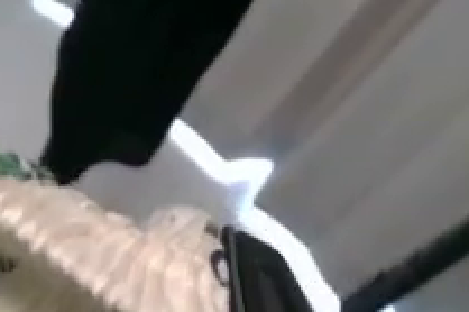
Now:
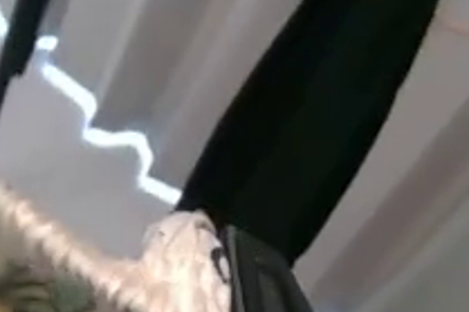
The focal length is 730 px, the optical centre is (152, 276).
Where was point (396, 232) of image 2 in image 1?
[360, 46]
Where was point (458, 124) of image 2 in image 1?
out of view
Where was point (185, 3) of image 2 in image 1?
out of view
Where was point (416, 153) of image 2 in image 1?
out of view
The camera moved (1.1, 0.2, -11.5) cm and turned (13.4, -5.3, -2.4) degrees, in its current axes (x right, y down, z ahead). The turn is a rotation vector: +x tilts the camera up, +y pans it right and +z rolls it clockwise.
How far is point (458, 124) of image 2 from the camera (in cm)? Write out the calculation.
Same point in image 1: out of view, so can't triangulate
Depth by eye ≈ 102.6 cm
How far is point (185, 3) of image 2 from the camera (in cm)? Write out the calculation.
Same point in image 1: out of view, so can't triangulate
Depth by eye ≈ 124.3 cm
